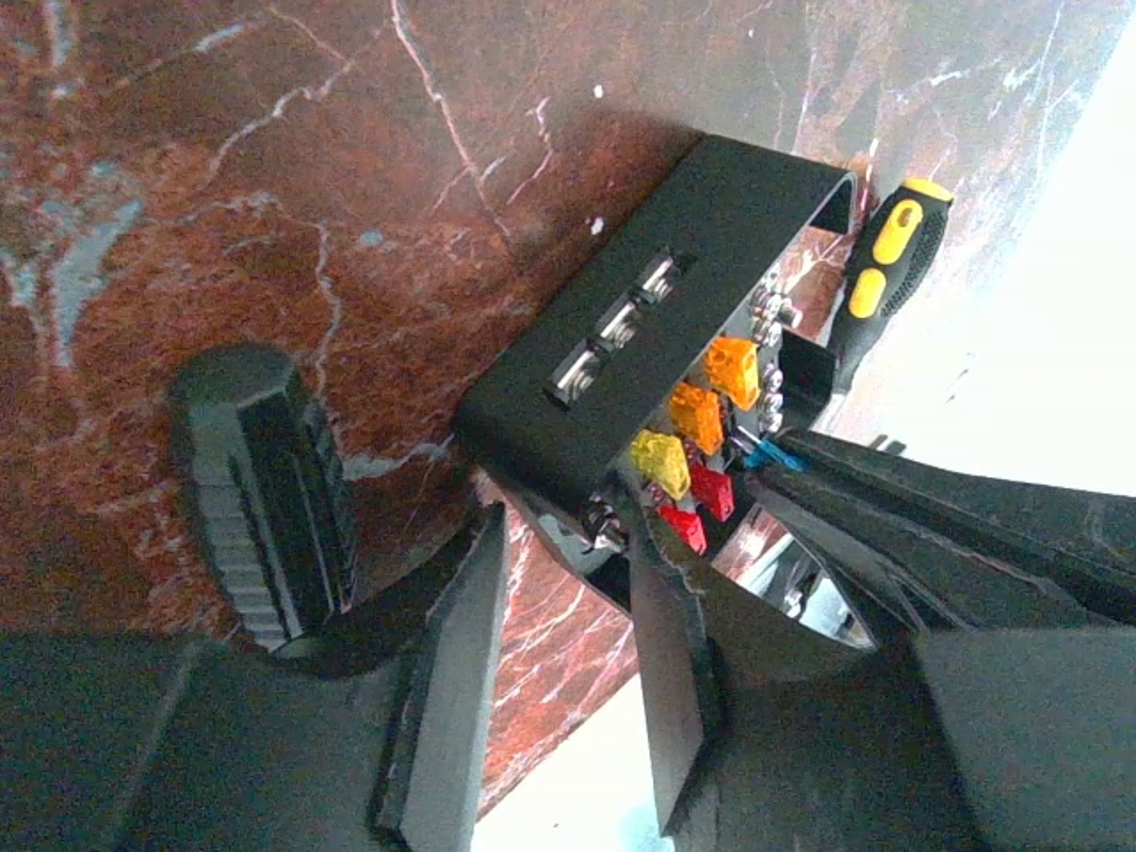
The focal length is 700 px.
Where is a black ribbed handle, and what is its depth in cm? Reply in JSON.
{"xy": [268, 496], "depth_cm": 8.5}
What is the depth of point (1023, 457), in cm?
66.9
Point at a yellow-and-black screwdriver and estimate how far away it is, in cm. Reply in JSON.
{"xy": [888, 258], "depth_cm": 24.3}
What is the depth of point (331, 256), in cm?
9.4
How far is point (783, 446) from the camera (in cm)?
16.1
